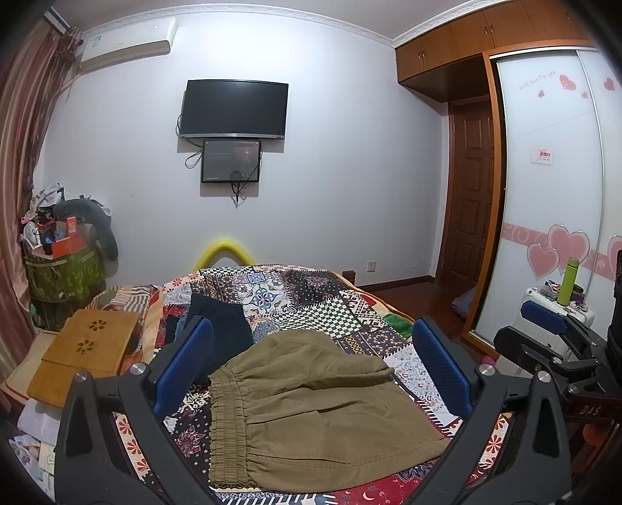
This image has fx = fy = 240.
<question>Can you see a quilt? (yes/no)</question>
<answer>yes</answer>
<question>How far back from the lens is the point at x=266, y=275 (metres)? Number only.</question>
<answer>1.00</answer>
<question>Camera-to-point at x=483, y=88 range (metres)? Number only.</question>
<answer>1.33</answer>
